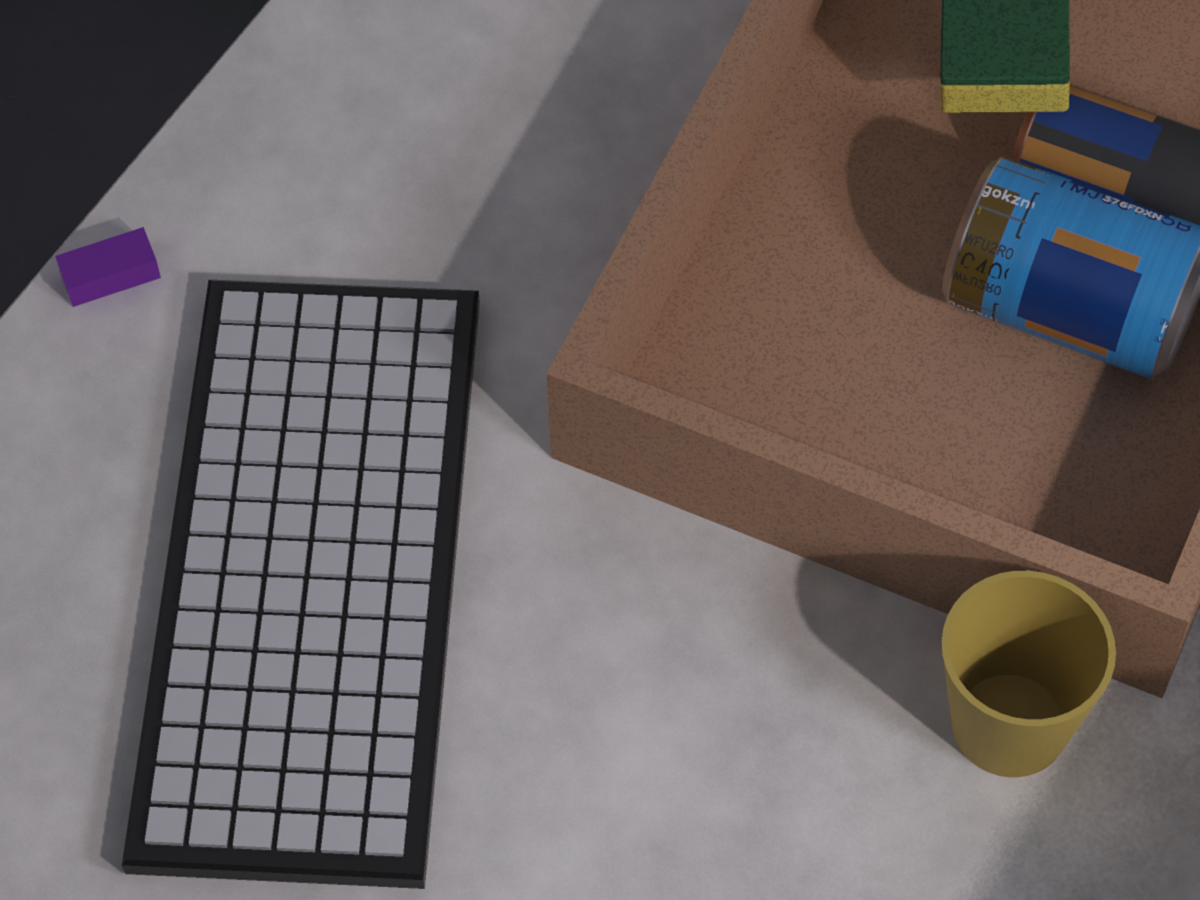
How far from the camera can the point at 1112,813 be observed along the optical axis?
4.289ft

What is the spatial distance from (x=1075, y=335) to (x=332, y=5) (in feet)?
1.396

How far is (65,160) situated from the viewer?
2.565 metres

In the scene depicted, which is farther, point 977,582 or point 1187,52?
point 1187,52

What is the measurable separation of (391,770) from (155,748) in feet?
0.344

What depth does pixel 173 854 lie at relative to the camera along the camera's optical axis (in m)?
1.289

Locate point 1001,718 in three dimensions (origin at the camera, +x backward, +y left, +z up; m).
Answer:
(-1.246, -0.167, -0.111)

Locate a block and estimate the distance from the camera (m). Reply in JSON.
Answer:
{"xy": [108, 266], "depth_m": 1.440}

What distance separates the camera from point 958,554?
4.291 feet

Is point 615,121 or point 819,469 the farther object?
point 615,121

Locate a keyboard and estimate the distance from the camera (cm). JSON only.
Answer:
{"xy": [308, 588], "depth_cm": 134.9}

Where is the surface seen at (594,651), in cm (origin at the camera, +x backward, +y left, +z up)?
(-135.0, 0.2, -9.1)

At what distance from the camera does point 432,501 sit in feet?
4.498

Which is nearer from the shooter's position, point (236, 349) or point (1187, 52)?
point (236, 349)

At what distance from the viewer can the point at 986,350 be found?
1424 millimetres

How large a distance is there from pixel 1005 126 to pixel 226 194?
0.386 m

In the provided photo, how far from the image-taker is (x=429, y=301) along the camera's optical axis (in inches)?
56.12

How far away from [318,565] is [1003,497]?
315 millimetres

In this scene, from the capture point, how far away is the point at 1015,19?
1424 mm
